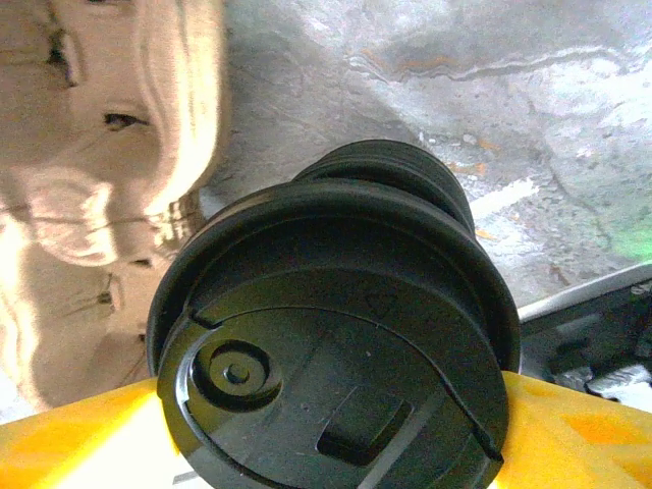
- How far away from the viewer does the black lid at pixel column 331, row 346 sit (m)? Answer in JSON.
- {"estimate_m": 0.075}
- How far away from the viewer does the point at column 322, row 327 sit (m)? Answer in JSON.
- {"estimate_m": 0.073}
- How far away from the viewer does the point at column 99, row 197 sit (m)? Answer in JSON.
- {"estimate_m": 0.140}
- How far away from the viewer does the point at column 235, row 274 sit (m)? Answer in JSON.
- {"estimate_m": 0.074}
- How far away from the viewer does the point at column 214, row 442 sit (m)? Answer in JSON.
- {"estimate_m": 0.087}
- How far away from the viewer does the point at column 16, row 347 sit (m)? Answer in JSON.
- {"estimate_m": 0.176}
